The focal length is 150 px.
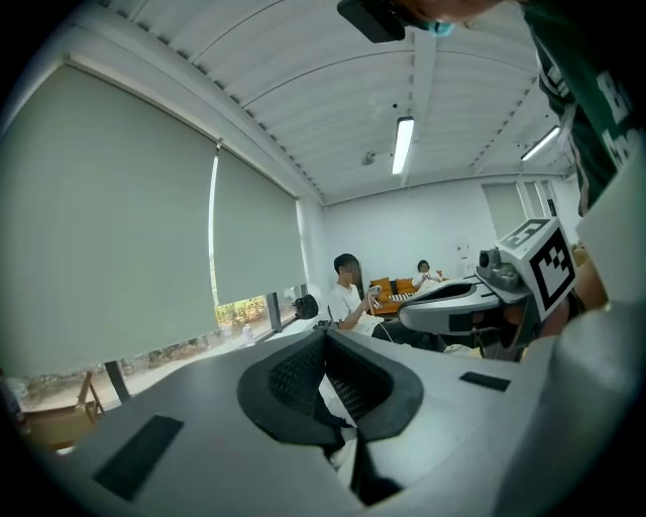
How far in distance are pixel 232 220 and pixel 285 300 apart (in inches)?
66.60

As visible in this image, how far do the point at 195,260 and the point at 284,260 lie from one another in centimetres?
138.6

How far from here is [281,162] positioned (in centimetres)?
212.4

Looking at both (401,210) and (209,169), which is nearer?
(209,169)

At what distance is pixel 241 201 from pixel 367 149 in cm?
229.5

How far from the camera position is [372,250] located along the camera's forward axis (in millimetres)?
3768

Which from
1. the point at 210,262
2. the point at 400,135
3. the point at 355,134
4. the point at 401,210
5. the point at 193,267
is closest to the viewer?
the point at 193,267

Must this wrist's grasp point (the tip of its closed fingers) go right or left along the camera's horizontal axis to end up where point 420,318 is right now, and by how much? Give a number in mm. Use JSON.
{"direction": "right", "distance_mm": 80}

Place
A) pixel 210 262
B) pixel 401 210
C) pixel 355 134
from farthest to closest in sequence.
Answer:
pixel 401 210
pixel 355 134
pixel 210 262

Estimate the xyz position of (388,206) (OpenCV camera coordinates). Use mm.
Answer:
(1674, -1284, 3726)

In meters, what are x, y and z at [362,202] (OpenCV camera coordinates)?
(1.049, -1.440, 3.948)

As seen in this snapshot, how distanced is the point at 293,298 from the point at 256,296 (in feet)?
4.359

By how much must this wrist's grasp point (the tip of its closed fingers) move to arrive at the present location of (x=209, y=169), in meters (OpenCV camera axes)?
(-1.179, -0.936, 1.107)

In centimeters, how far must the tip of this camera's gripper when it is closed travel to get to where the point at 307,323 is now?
239.9

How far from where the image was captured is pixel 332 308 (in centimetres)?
124.7

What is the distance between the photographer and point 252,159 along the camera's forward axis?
1.764 m

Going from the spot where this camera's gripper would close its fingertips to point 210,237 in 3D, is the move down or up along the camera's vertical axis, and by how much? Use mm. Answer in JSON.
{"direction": "up", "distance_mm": 215}

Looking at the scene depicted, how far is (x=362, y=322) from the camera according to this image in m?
1.241

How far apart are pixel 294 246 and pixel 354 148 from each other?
206.9cm

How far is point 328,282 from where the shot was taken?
3.603 meters

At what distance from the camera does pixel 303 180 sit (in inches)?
110.40

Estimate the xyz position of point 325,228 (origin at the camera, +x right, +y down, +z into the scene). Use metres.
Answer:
(0.038, -0.747, 4.207)

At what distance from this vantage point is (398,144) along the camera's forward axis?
5.724ft

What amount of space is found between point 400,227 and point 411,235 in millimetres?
344

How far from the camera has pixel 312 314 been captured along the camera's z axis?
8.252 ft

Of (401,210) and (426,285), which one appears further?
(401,210)
